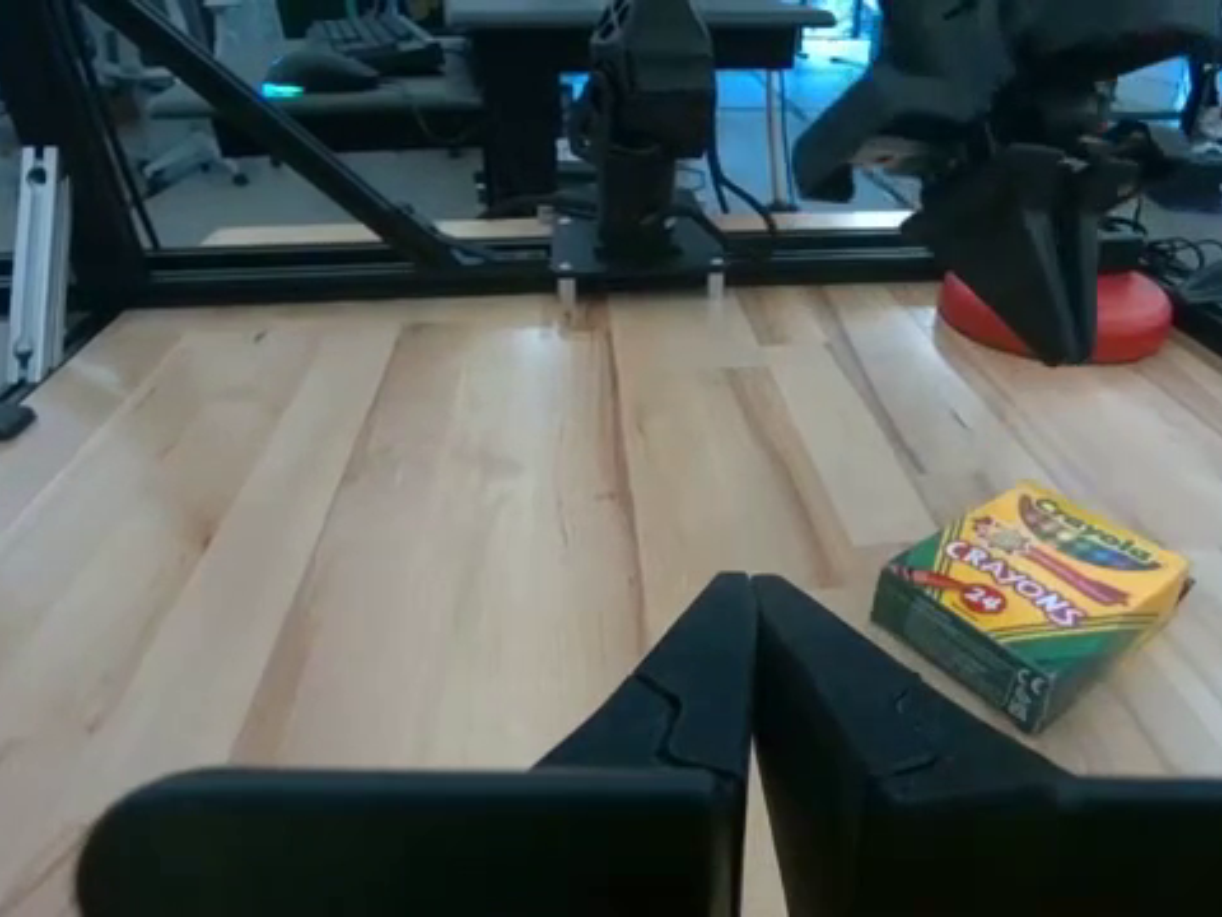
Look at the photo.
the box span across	7.5 centimeters
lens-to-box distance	29.6 centimeters
